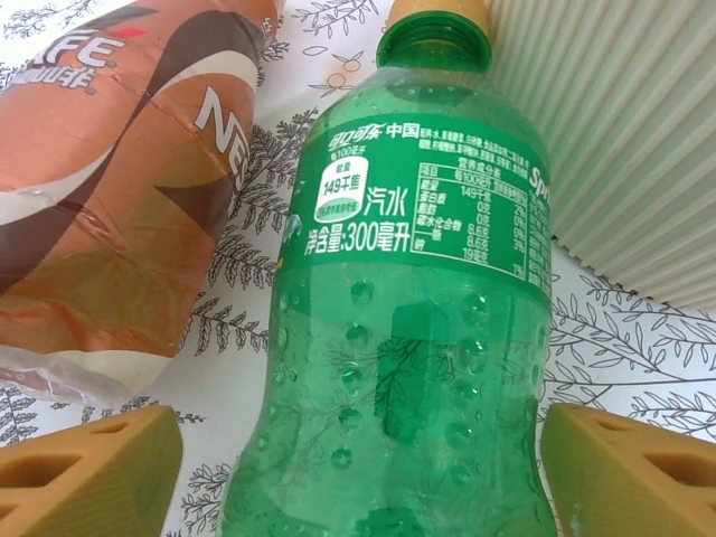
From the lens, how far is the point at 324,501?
0.070 meters

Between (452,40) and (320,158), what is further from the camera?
(452,40)

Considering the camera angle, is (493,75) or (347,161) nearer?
(347,161)

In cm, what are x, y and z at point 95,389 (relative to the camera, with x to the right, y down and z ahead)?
(-5.5, 2.6, 9.1)

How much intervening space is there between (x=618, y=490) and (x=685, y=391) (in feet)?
0.240

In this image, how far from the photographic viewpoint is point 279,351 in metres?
0.086

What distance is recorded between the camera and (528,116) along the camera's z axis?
0.120 m

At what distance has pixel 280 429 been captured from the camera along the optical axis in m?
0.078

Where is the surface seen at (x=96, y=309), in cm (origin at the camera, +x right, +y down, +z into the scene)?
(-5.2, 0.8, 8.6)

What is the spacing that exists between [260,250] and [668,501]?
11.7 centimetres

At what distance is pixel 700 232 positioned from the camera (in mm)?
93

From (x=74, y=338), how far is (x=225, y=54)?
0.085 metres

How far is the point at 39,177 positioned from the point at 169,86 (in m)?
0.037

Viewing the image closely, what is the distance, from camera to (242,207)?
148 mm

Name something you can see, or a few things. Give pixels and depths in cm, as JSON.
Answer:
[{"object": "bin", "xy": [625, 123], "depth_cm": 9.0}, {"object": "brown coffee bottle", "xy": [122, 189], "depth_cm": 9.0}, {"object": "floral table cloth", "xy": [258, 336], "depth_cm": 13.2}, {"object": "green bottle", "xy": [408, 302], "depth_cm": 7.4}]

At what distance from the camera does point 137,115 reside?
0.096 meters

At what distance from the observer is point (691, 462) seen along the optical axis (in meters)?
0.071

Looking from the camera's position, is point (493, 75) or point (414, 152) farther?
point (493, 75)
